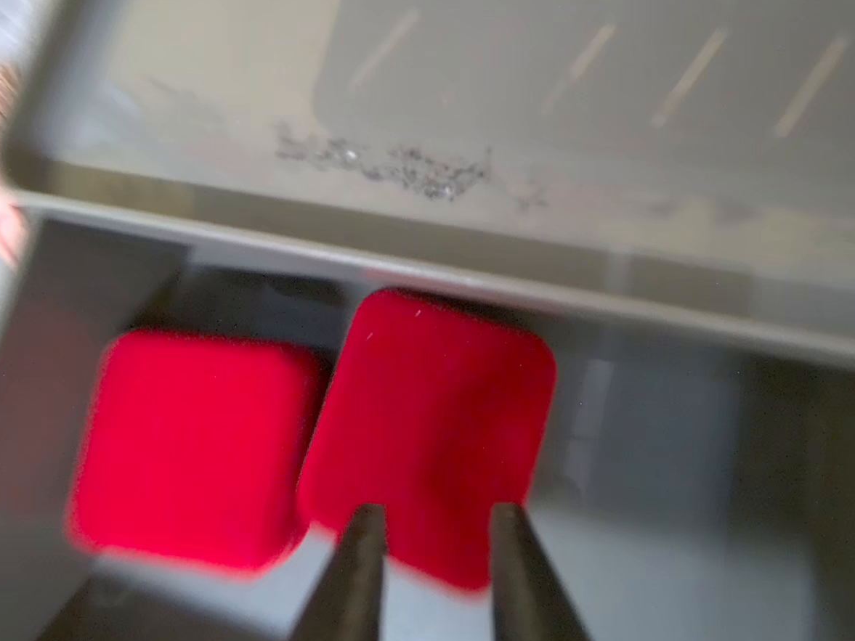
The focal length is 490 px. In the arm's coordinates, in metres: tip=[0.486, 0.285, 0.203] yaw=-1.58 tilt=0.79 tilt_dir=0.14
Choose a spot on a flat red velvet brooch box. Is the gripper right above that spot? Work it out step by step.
Flat red velvet brooch box: pixel (192, 454)
Going straight down, the gripper lands at: (442, 513)
Offset right in the picture ≈ -0.063 m
Offset up in the picture ≈ 0.010 m
Picture right, in the arm's axes = (cos(yaw), sin(yaw)) = (cos(-1.58), sin(-1.58)) = (-0.009, -1.000)
Picture up, in the arm's axes = (-sin(yaw), cos(yaw)) = (1.000, -0.009)
Move = offset right * picture right + offset up * picture up = -0.063 * (-0.009, -1.000) + 0.010 * (1.000, -0.009) = (0.011, 0.063) m
New position = tip + move = (0.486, 0.285) + (0.011, 0.063) = (0.497, 0.348) m
Length of the move = sqrt(0.011^2 + 0.063^2) = 0.064 m
Lined up (within 0.02 m)? 0.064 >= 0.02, so no
